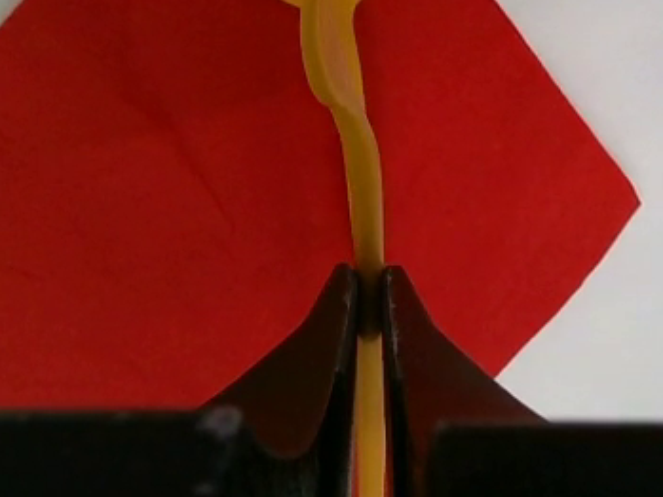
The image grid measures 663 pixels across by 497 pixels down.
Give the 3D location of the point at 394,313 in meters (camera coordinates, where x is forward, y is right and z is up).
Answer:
(0.111, 0.009, -0.010)

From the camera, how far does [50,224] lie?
0.610ft

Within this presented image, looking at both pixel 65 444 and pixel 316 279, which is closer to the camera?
pixel 65 444

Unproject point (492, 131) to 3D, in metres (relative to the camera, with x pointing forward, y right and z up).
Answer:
(0.224, 0.050, 0.036)

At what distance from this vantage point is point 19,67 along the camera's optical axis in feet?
0.543

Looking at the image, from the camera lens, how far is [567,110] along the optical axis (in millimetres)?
232

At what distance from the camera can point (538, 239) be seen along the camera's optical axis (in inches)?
10.00

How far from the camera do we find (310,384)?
0.282 ft

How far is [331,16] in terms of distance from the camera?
0.584 feet

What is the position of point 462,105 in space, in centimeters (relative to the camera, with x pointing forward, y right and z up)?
(21.5, 3.9, 4.2)

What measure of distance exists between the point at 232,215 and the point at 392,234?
5.2cm

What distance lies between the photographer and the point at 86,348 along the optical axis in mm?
206

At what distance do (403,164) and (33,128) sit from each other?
0.327ft

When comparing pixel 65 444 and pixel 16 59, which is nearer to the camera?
pixel 65 444

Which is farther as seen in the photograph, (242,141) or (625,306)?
(625,306)

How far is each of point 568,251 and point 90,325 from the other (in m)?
0.161

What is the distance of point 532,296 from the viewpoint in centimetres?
26.6

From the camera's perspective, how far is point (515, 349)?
0.277 metres

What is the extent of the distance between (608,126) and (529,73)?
44mm

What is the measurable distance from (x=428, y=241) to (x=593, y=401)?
133mm

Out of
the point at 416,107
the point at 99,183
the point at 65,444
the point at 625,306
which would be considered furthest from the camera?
the point at 625,306

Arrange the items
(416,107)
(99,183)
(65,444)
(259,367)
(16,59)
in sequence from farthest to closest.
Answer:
1. (416,107)
2. (99,183)
3. (16,59)
4. (259,367)
5. (65,444)

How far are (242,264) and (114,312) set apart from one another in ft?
0.118
